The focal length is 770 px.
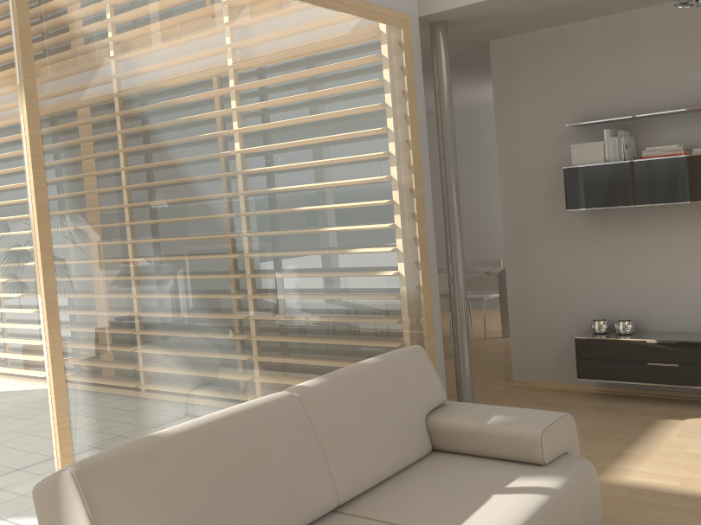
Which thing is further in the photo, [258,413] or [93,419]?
[93,419]

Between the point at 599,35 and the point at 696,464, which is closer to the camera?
the point at 696,464

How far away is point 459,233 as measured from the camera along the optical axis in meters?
5.22

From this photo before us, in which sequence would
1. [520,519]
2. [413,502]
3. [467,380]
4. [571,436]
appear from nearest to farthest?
[520,519], [413,502], [571,436], [467,380]

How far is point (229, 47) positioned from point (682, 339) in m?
3.41

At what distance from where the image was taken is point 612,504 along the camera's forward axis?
3587 mm

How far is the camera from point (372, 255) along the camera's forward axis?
4514 mm

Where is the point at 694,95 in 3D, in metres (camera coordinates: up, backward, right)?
(1.11, -5.01, 2.29)

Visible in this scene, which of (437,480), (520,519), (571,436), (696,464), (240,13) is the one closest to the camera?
(520,519)

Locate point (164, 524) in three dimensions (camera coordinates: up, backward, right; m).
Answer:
(-0.73, -2.19, -0.52)

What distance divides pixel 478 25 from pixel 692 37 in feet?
4.68

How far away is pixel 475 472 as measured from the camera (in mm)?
2961

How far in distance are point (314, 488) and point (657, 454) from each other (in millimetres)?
2408

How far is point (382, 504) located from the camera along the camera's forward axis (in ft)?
8.98

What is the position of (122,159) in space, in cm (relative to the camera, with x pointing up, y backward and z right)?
(42, -316, -93)

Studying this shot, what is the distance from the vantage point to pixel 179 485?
7.45ft

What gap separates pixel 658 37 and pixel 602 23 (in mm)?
409

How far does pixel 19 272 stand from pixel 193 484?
1103 mm

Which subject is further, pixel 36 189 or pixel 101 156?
pixel 101 156

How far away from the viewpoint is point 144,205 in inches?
128

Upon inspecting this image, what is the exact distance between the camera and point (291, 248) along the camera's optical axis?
3955 millimetres

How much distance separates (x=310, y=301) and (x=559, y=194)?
97.7 inches

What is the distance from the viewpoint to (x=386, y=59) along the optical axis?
4671mm
